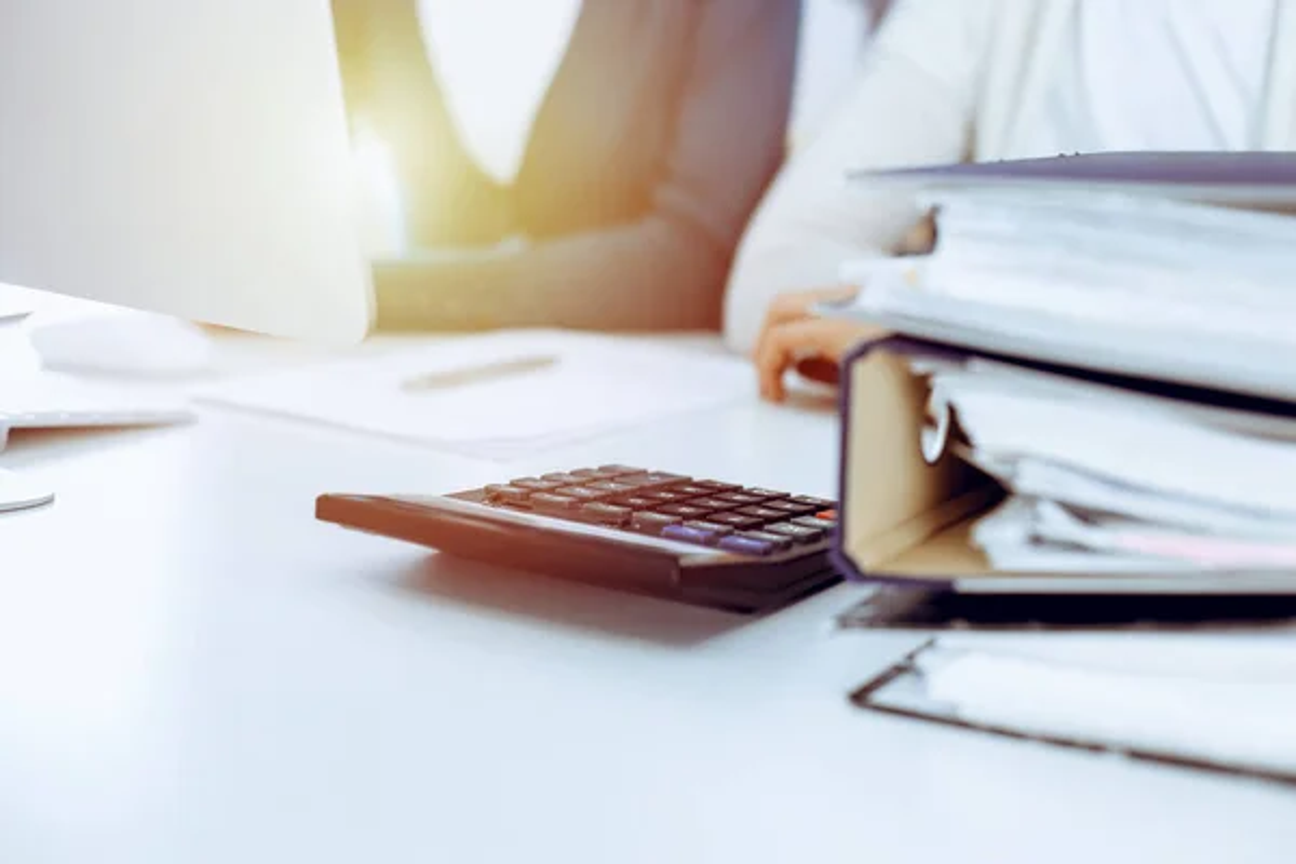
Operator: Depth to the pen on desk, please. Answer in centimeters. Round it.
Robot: about 127 centimetres
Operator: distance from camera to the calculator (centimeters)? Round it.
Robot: about 78 centimetres
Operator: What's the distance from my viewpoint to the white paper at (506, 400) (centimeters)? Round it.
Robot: about 118 centimetres
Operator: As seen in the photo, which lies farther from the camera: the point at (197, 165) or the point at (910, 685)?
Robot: the point at (197, 165)
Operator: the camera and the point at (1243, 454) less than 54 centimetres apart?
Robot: no
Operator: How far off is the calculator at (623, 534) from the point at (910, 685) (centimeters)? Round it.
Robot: about 13 centimetres
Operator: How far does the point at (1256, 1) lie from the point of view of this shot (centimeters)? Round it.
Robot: about 137 centimetres
